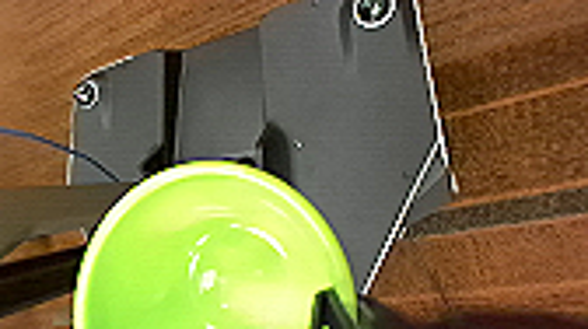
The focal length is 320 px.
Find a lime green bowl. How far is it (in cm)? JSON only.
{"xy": [215, 253], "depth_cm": 15.7}
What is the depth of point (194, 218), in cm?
14.9
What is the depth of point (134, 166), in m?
0.550
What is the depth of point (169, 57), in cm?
58.1
